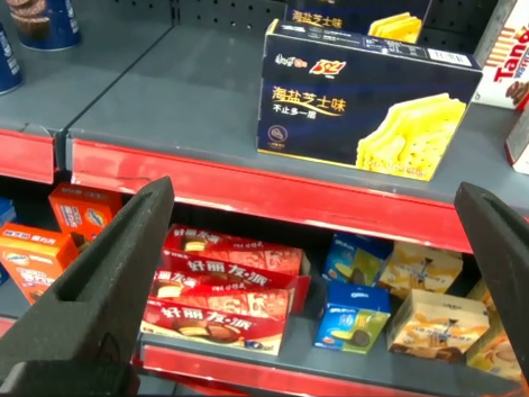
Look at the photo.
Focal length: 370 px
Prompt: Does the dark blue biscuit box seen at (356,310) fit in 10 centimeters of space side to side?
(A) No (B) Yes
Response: (B)

